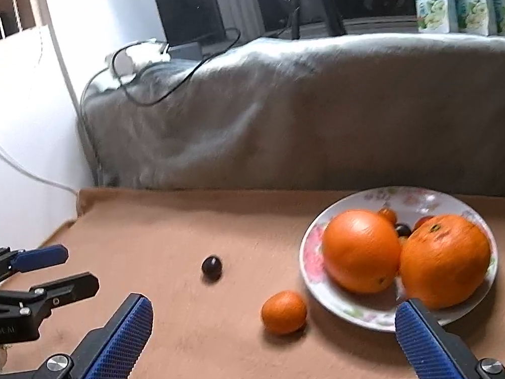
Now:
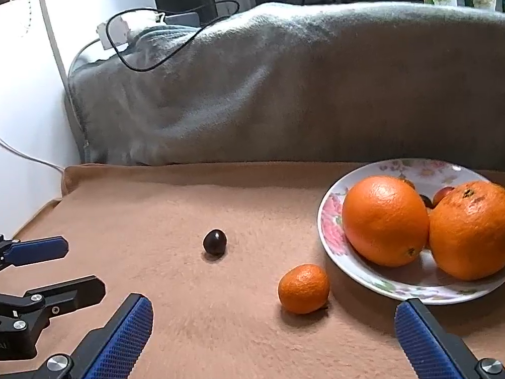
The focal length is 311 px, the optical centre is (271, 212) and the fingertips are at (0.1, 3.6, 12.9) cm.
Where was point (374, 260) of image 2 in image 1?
[348, 288]
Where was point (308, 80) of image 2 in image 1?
[296, 114]
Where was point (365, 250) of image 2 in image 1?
[340, 279]
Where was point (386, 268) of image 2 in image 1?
[358, 295]
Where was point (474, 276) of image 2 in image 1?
[436, 306]
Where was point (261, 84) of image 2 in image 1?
[254, 118]
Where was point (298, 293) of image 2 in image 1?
[276, 317]
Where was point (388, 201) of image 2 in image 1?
[358, 235]
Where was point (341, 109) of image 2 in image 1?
[329, 141]
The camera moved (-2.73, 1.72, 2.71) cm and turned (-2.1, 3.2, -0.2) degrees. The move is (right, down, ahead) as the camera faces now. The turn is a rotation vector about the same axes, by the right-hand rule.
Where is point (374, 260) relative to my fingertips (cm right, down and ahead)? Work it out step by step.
Same point in image 1: (348, 288)
Lens distortion: small
With the camera's turn undone = (348, 288) rotated by (2.1, -3.2, 0.2) degrees = (329, 275)
Parallax in x = 329 - 374 = -45 px
Pixels from centre = 329 - 271 = 58 px
Depth = (focal length * move right - pixels from centre * move ahead) / parallax = (311 * (-2.73) - 58 * 2.71) / (-45) = (-849.03 - 157.18) / (-45) = -1006.21 / (-45) = 22.4 cm
Right of the camera ≈ 7.8 cm
Down from the camera ≈ 3.6 cm
Offset = (right, down, depth) - fingertips = (7.8, 3.6, 22.4) - (0.1, 3.6, 12.9) = (7.7, 0.0, 9.5) cm
Between the fingers? no
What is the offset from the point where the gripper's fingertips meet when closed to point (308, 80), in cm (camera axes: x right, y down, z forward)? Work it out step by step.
Same point in image 1: (296, 114)
Lens distortion: small
With the camera's turn undone = (296, 114) rotated by (2.1, -3.2, 0.2) degrees = (279, 102)
Parallax in x = 279 - 308 = -29 px
Pixels from centre = 279 - 271 = 8 px
Depth = (focal length * move right - pixels from centre * move ahead) / parallax = (311 * (-2.73) - 8 * 2.71) / (-29) = (-849.03 - 21.68) / (-29) = -870.71 / (-29) = 30.0 cm
Right of the camera ≈ 3.8 cm
Down from the camera ≈ -13.7 cm
Offset = (right, down, depth) - fingertips = (3.8, -13.7, 30.0) - (0.1, 3.6, 12.9) = (3.7, -17.3, 17.1) cm
Between the fingers? no
